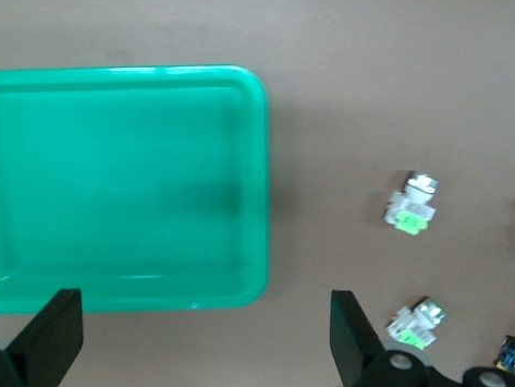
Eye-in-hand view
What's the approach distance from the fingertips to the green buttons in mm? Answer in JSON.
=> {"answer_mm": 292}
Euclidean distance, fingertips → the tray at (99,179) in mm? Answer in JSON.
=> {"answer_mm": 333}
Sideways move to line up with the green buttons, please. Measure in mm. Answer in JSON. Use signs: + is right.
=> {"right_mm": 203}
